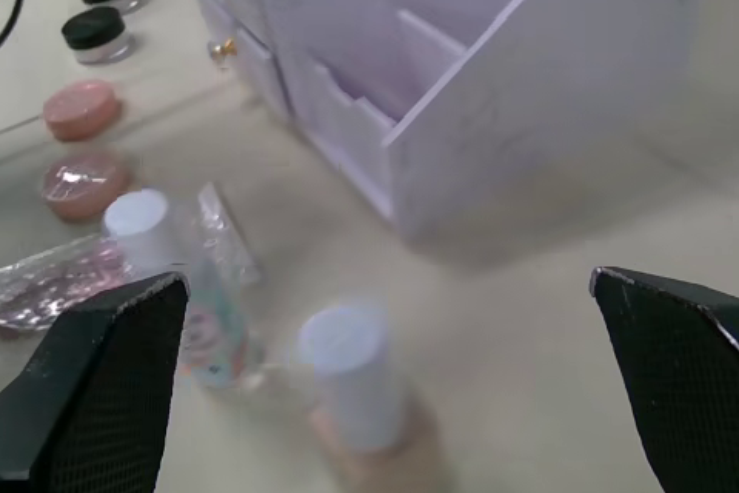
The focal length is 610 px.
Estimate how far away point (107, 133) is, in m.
0.429
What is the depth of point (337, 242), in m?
0.304
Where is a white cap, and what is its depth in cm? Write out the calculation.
Pixel: (344, 341)
Edges: (317, 388), (392, 369)
Apparent size = sqrt((392 - 317)^2 + (388 - 369)^2) = 77 px
Physical size ≈ 2.3 cm
Distance from the camera = focal length * physical size / apparent size = 610 * 2.3 / 77 = 18.2 cm
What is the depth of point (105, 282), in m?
0.320
